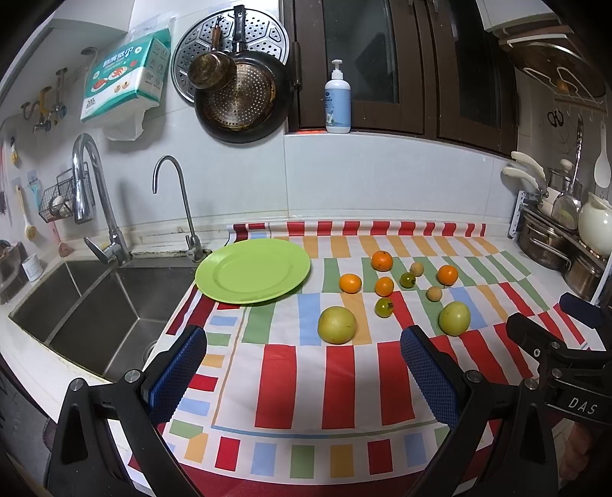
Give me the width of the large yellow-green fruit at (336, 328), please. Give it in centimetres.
5 cm
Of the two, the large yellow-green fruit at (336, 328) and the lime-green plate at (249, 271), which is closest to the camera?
The large yellow-green fruit
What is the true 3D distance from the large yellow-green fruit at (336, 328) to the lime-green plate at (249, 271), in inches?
9 in
